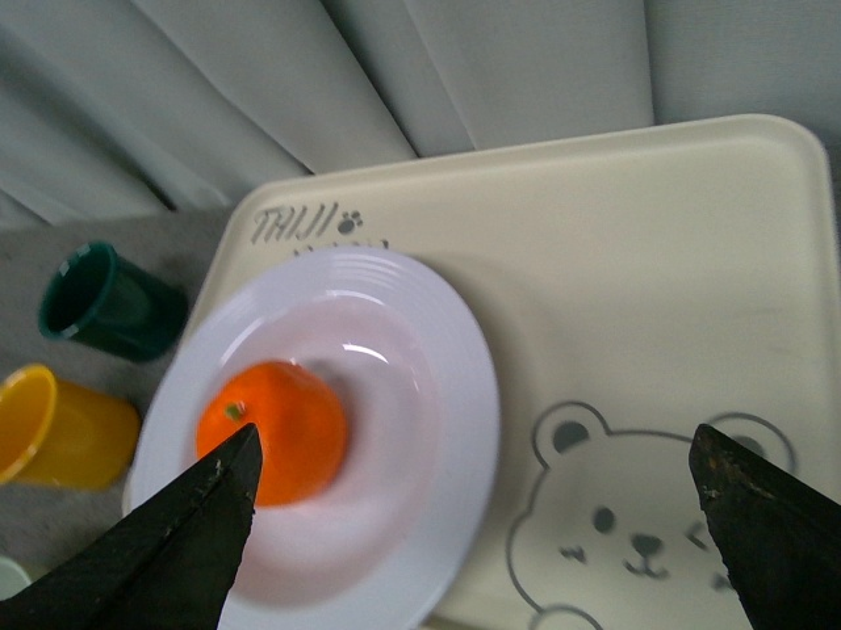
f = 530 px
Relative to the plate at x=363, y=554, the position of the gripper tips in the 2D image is higher.
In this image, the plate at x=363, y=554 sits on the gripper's left.
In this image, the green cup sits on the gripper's left.
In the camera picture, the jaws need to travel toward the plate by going down.
